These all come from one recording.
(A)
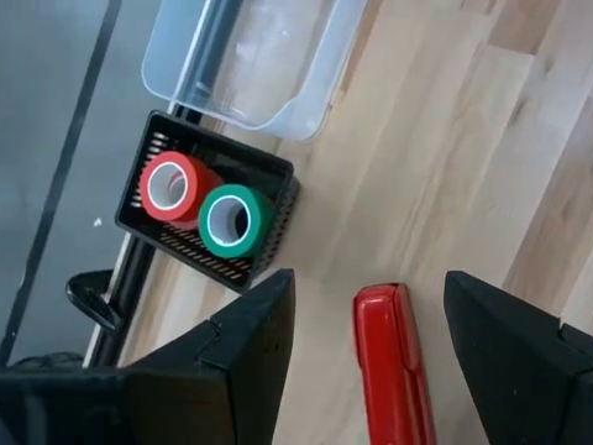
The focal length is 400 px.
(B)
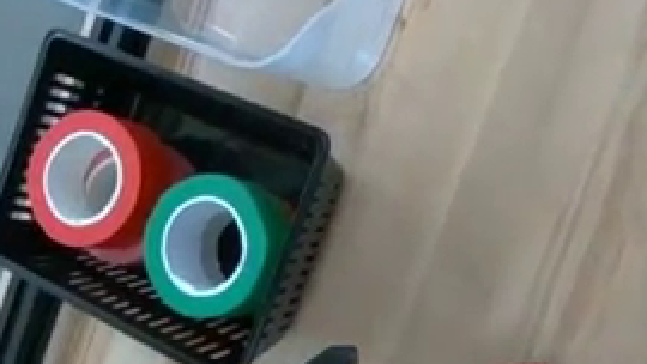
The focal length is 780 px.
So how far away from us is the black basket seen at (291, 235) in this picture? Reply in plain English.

As far as I can tell, the black basket seen at (291, 235) is 0.326m from the camera.

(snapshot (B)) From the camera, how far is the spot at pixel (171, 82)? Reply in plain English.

The spot at pixel (171, 82) sits 0.352m from the camera.

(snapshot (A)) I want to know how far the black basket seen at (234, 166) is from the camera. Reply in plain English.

The camera's distance to the black basket seen at (234, 166) comes out to 0.392m.

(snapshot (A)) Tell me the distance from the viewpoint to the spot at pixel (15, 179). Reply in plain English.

The z-distance from the camera to the spot at pixel (15, 179) is 1.969m.

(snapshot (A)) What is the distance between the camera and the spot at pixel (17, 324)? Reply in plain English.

The spot at pixel (17, 324) has a depth from the camera of 1.934m.

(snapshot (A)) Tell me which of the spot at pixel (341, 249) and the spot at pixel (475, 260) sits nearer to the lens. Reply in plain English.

The spot at pixel (341, 249) and the spot at pixel (475, 260) differ in depth, and the closer of them is the spot at pixel (475, 260).

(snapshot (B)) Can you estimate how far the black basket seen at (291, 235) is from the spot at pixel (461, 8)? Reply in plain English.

A straight line from the spot at pixel (461, 8) to the black basket seen at (291, 235) would be 0.128m long.

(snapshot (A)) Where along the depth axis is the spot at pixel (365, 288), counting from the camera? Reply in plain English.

The camera's distance to the spot at pixel (365, 288) comes out to 0.314m.

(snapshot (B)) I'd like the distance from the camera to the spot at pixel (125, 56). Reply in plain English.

The spot at pixel (125, 56) lies at roughly 0.362m from the camera.

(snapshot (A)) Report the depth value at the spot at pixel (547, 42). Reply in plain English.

The estimated depth of the spot at pixel (547, 42) from the camera is 0.283m.

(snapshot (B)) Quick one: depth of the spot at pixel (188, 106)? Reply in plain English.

The depth of the spot at pixel (188, 106) is 0.384m.

